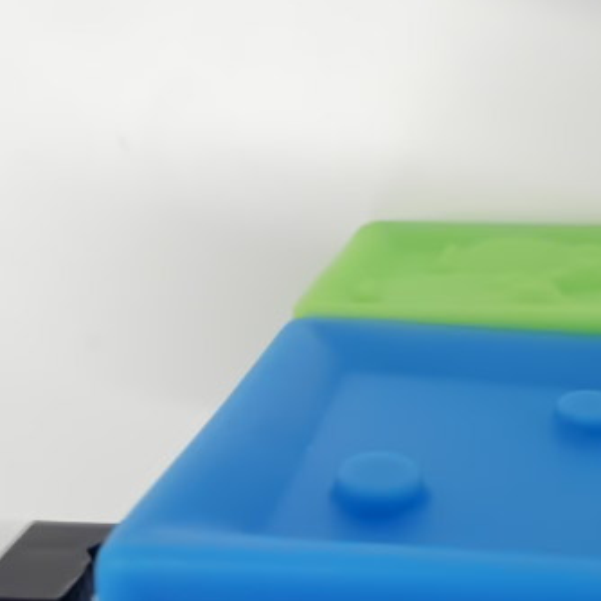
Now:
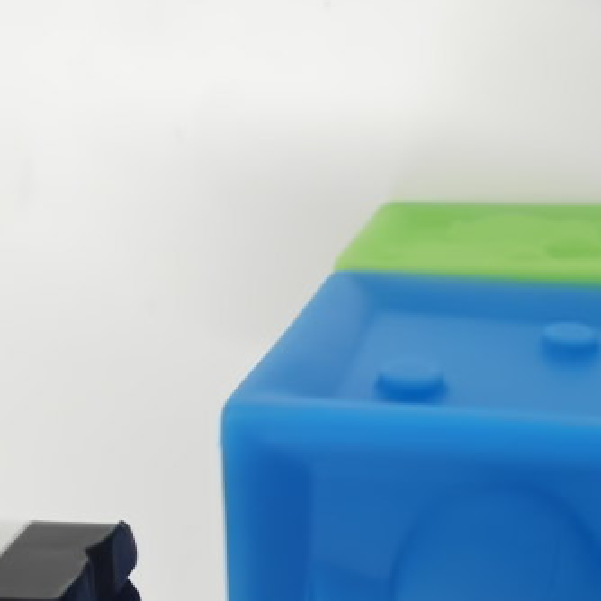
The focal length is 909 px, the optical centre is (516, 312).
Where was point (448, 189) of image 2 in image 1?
[441, 206]
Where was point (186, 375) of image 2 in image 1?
[136, 418]
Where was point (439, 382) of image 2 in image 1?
[419, 490]
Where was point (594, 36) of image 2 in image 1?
out of view
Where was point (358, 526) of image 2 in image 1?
out of view
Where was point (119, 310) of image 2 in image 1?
[57, 344]
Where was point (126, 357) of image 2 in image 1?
[67, 397]
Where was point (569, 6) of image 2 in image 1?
out of view
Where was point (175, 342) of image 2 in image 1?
[123, 381]
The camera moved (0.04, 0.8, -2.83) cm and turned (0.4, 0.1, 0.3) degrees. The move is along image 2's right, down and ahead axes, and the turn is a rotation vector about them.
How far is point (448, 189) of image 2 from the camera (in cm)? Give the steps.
In image 1: (441, 206)
Lens distortion: small
Corrected for the turn = (441, 206) rotated by (-0.4, -0.1, -0.3) degrees = (439, 213)
Parallax in y = 213 - 189 = 24 px
Pixels from centre = 213 - 312 = -99 px
Depth = (focal length * move down - pixels from centre * move ahead) / parallax = (909 * 0.8 - (-99) * (-2.83)) / 24 = (727.2 - 280.17) / 24 = 447.03 / 24 = 18.6 cm
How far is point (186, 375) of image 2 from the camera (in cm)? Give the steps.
In image 1: (136, 418)
Lens distortion: small
Corrected for the turn = (136, 418) rotated by (-0.4, -0.1, -0.3) degrees = (134, 427)
Parallax in x = 134 - 186 = -52 px
Pixels from centre = 134 - 516 = -382 px
Depth = (focal length * move right - pixels from centre * move ahead) / parallax = (909 * 0.04 - (-382) * (-2.83)) / (-52) = (36.36 - 1081.06) / (-52) = -1044.7 / (-52) = 20.1 cm
